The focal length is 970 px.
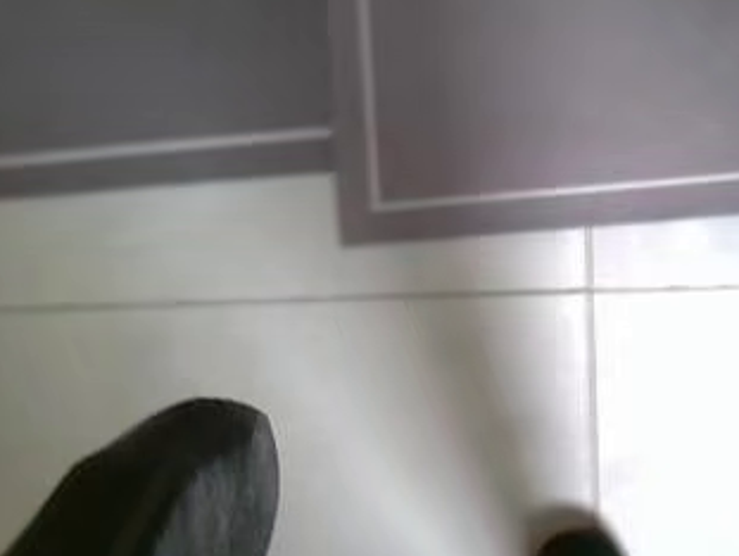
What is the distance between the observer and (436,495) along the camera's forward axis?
0.610m

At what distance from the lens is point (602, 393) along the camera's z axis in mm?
601

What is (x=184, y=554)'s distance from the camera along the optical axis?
7.4 centimetres

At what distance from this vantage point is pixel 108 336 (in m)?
0.659

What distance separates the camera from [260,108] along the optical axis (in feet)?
2.136

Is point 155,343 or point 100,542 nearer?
point 100,542

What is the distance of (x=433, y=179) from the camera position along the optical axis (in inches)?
24.73

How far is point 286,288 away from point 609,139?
232 millimetres

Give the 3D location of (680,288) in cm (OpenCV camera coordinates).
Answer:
(20.1, 0.6, 60.0)

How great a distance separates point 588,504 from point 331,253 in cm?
23.5

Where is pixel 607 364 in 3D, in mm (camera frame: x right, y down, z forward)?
(154, 56, 603)

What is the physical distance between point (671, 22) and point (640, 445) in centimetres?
27.3

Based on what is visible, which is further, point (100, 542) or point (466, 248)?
point (466, 248)

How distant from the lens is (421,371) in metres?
0.622

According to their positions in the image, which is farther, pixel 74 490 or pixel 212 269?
pixel 212 269

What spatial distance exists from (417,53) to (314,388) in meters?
0.228

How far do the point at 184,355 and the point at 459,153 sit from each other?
22.5 cm

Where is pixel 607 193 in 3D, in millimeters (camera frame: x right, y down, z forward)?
(154, -55, 611)

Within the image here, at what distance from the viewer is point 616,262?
1.994ft

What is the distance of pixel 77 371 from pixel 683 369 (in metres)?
0.401

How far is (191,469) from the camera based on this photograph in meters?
0.078
